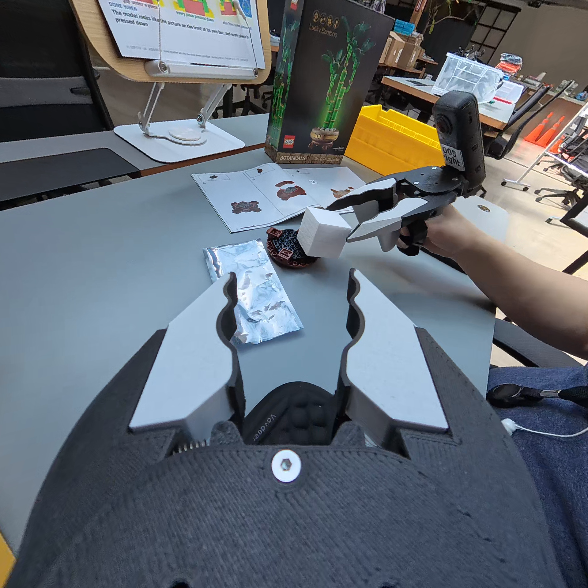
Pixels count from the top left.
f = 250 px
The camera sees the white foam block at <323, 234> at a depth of 0.31 m.
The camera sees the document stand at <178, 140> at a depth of 0.51 m.
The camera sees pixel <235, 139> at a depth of 0.59 m.
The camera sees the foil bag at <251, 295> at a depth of 0.30 m.
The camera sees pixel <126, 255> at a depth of 0.30 m.
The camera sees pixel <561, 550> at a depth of 0.20 m.
